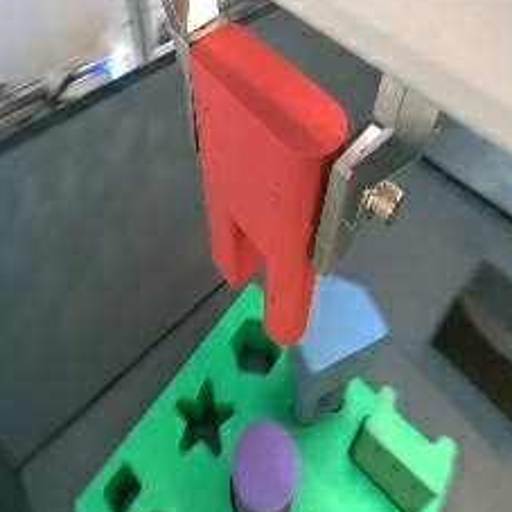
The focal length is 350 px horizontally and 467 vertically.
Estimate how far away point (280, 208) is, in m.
0.127
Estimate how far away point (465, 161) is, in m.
0.541
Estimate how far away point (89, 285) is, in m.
0.379
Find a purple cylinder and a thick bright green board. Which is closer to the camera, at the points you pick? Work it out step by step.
Purple cylinder: at (267, 461), depth ~ 25.9 cm
Thick bright green board: at (161, 479), depth ~ 30.0 cm
Depths: 25.9 < 30.0
Closer: purple cylinder
